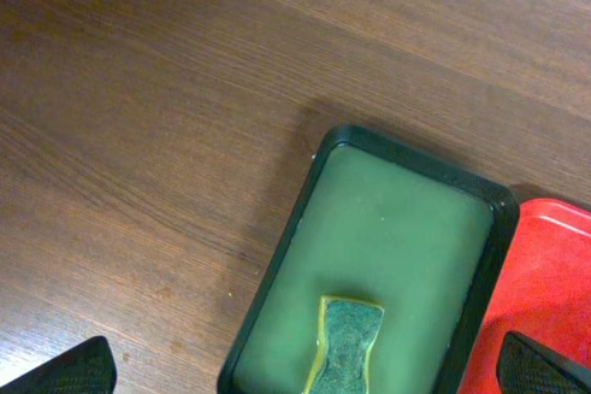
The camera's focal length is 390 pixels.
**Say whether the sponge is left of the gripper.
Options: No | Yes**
No

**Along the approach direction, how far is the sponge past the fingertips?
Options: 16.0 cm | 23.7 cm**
16.0 cm

